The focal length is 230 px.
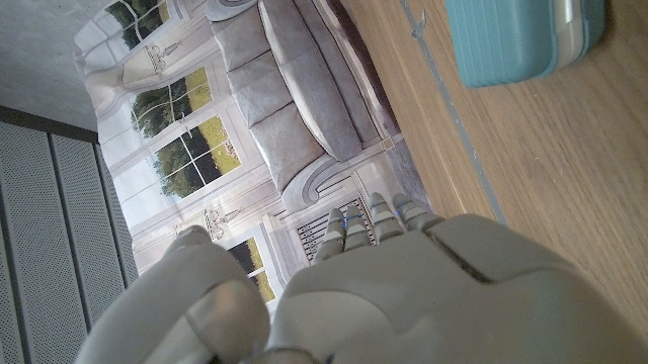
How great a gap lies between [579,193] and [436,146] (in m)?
0.25

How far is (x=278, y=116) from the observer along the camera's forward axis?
646 mm

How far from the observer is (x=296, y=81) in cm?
63.8

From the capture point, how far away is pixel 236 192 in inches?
26.57

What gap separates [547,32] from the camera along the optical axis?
126 mm

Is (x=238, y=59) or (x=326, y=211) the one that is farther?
(x=238, y=59)

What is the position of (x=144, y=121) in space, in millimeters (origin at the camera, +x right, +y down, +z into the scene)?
(-552, -192, 711)

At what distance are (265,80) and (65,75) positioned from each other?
45.65 inches

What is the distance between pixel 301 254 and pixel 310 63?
49.4 cm

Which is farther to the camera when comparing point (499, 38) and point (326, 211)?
point (326, 211)

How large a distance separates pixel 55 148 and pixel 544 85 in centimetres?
196.3

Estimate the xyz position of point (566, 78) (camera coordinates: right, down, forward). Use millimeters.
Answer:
(174, -71, 158)

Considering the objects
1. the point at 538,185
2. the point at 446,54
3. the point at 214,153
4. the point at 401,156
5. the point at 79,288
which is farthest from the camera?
the point at 79,288

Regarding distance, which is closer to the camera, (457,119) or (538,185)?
(538,185)

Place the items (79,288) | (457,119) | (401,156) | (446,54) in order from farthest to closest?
1. (79,288)
2. (401,156)
3. (457,119)
4. (446,54)

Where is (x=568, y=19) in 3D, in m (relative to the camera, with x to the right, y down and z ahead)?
(0.134, -0.083, 0.122)

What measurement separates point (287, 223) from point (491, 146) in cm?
48.4

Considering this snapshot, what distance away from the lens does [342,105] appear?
2.064 ft

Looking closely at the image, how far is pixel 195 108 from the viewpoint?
0.68 metres

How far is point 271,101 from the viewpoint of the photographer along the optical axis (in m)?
0.65

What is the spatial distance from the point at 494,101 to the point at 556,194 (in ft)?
0.32

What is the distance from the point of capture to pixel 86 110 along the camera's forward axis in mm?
1302

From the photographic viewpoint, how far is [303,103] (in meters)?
0.63
